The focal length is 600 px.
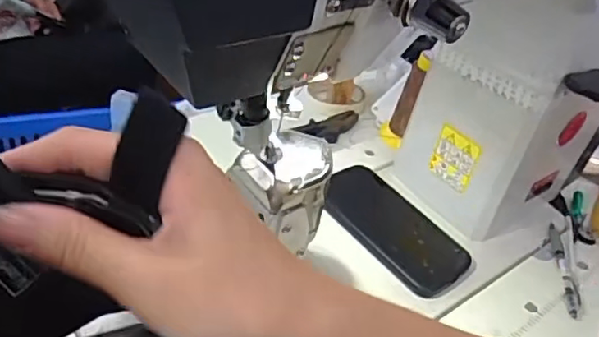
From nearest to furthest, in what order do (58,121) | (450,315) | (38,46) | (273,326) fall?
(273,326), (450,315), (58,121), (38,46)

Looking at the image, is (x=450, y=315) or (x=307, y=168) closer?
(x=307, y=168)

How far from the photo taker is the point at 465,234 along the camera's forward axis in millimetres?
622

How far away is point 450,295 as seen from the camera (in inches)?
22.21

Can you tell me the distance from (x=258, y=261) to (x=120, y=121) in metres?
0.939

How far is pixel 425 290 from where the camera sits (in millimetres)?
563

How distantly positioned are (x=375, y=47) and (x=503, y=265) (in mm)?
354

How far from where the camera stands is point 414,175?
0.677 metres

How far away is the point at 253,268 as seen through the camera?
0.771 ft

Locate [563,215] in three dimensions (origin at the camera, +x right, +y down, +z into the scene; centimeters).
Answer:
(30.4, 5.4, 68.8)

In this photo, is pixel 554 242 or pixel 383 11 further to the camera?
pixel 554 242

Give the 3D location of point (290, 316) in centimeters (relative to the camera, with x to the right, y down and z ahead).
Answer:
(-0.3, 5.9, 23.9)

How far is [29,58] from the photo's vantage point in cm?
118.6

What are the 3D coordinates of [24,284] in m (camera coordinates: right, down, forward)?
(-0.105, 0.044, 0.232)

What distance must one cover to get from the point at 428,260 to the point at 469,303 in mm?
54

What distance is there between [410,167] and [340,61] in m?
0.365

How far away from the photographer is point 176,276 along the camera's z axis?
225 millimetres

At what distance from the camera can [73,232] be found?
0.222 meters

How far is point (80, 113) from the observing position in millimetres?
1076

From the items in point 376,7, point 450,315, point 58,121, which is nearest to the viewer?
point 376,7

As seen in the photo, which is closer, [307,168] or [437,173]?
[307,168]

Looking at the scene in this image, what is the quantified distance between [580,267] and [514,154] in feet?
0.523

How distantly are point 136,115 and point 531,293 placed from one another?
48.2 cm
